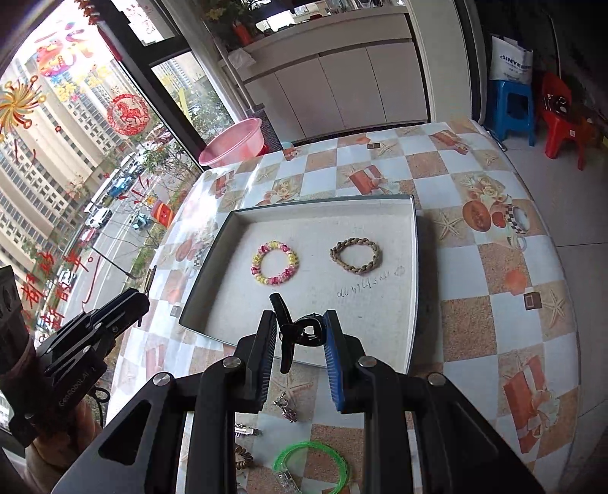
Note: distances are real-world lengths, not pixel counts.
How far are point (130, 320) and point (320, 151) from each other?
1.461ft

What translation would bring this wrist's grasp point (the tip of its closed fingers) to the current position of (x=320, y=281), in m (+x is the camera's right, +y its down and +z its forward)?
(0.026, -0.010, 0.150)

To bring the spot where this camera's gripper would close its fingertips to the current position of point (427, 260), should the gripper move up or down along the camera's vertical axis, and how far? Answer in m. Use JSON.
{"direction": "up", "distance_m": 0.035}

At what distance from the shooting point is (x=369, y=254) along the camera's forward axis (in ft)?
0.899

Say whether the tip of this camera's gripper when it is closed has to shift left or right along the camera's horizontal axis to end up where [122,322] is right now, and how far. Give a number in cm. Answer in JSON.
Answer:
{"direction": "left", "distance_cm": 12.9}

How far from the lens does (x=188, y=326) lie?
29.9 cm

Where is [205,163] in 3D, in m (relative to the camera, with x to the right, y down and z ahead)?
(-0.451, -0.468, 1.011)

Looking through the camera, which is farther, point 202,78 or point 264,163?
point 202,78

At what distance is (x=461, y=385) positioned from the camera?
157 millimetres

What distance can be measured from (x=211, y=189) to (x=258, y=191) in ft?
0.517

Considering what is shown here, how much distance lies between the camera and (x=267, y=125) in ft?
4.209

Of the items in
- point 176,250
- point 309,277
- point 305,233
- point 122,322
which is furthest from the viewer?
point 176,250

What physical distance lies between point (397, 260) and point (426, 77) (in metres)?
1.334

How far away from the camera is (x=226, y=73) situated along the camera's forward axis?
3.583ft

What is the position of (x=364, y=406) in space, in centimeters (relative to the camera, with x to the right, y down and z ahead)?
(2.2, 4.7, 6.2)

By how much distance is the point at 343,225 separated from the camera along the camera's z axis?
0.314 metres

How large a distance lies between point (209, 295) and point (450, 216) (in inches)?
14.19

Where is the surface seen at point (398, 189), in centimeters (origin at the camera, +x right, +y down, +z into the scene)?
(15.1, -10.6, 31.6)

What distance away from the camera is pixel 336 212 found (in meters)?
0.321

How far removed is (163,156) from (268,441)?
1281 millimetres

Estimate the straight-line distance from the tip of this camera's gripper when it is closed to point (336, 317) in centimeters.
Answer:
2.7

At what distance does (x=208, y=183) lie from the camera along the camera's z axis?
1.814 feet

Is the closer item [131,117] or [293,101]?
[131,117]

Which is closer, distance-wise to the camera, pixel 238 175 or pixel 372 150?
pixel 372 150

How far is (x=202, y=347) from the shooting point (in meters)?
0.296

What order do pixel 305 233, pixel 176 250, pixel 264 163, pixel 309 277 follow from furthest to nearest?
pixel 264 163
pixel 176 250
pixel 305 233
pixel 309 277

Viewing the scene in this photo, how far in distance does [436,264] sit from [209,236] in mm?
384
